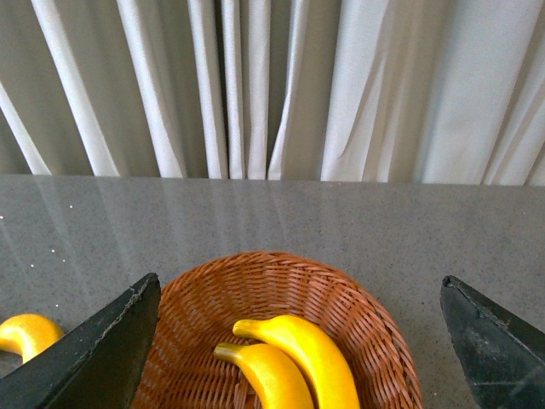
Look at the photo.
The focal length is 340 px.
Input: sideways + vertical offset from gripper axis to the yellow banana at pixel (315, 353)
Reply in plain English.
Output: The alignment correction needed for the yellow banana at pixel (315, 353) in the gripper's frame is 2.7 cm right and 17.1 cm down.
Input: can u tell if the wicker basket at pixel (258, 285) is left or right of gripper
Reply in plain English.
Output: Horizontally, the wicker basket is offset from the gripper to the left.
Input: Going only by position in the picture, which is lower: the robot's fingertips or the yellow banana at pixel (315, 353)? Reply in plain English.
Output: The yellow banana at pixel (315, 353) is lower in the picture.
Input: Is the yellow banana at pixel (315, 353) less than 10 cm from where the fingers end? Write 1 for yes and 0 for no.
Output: 0
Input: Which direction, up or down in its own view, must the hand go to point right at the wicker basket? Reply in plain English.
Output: From the wrist cam's viewpoint, getting the tool on the wicker basket means going down.
